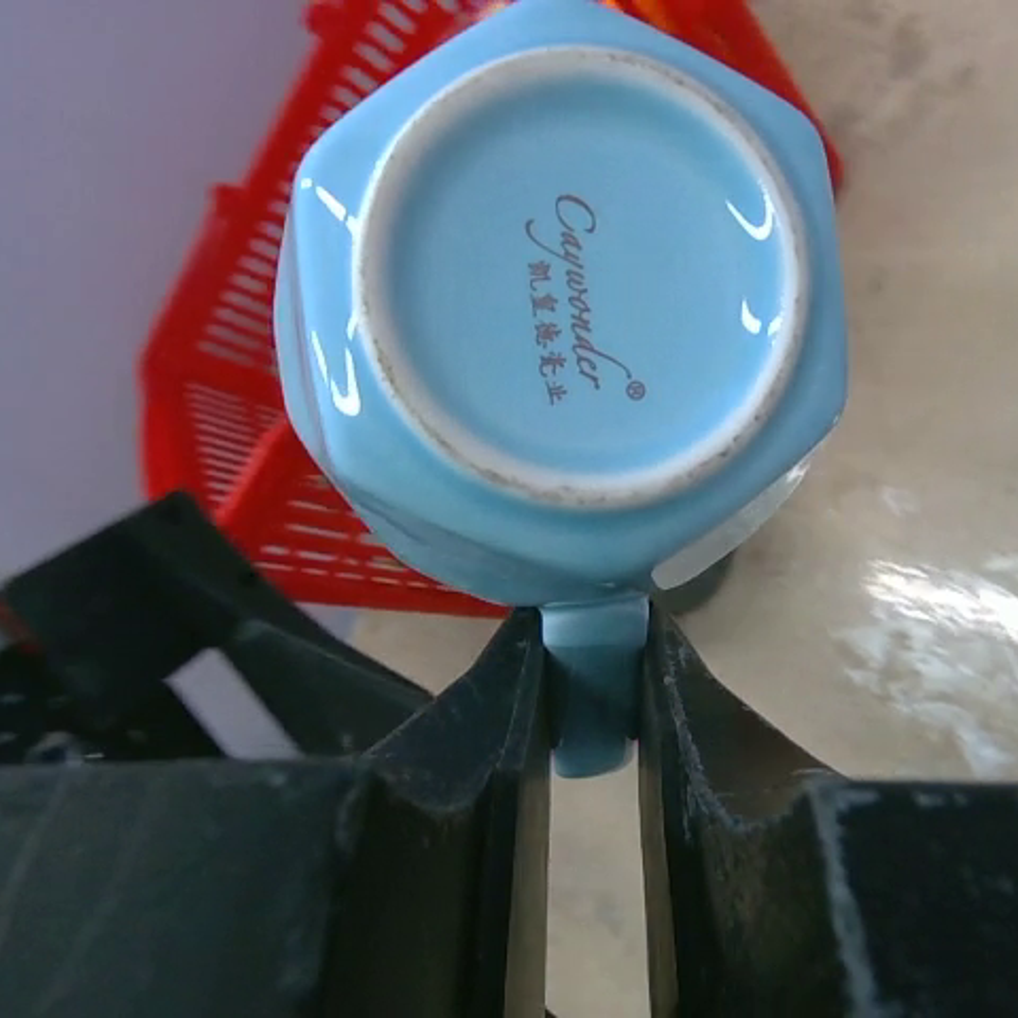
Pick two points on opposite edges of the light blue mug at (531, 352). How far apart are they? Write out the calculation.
Actual size ~ 6.2 cm
Edges: (403, 559), (711, 62)
Size in the image = sqrt((711 - 403)**2 + (559 - 62)**2) = 585 px
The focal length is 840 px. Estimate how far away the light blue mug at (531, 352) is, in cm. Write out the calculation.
Distance from the camera = focal length * actual size / size in the image = 840 * 6.2 / 585 = 8.9 cm
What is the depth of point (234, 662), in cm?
25.9
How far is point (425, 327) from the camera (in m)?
0.081
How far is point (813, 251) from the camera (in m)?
0.087
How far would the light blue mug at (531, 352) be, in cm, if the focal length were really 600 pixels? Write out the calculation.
Distance from the camera = focal length * actual size / size in the image = 600 * 6.2 / 585 = 6.4 cm
